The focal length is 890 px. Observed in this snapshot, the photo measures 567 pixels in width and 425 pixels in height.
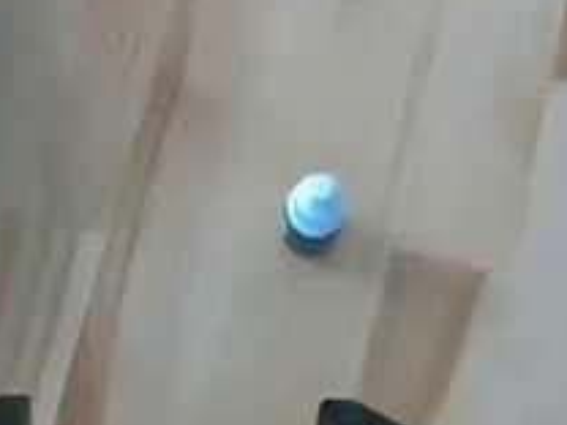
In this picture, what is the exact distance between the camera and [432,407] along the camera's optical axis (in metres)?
0.298

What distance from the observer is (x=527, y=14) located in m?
0.335

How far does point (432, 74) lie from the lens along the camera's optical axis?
32.7cm

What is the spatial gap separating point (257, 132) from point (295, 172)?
20mm

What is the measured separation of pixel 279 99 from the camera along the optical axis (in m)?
0.321

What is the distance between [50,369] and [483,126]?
170 millimetres

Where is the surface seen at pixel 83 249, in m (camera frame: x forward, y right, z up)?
(0.303, -0.070, -0.013)

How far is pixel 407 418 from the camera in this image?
0.296 meters

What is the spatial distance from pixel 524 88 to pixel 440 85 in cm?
2.8

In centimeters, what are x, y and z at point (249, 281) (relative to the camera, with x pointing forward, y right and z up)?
(30.4, -1.2, -2.4)

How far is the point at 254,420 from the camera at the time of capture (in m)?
0.292

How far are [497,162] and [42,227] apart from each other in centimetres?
15.7

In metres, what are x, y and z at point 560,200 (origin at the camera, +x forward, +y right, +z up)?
(0.318, 0.089, 0.003)

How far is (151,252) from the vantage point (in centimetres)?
30.4

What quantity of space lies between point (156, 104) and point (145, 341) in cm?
8.5

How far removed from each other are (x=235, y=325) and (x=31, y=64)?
12.2 centimetres

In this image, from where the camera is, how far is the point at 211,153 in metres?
0.315

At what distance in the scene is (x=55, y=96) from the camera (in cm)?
31.7
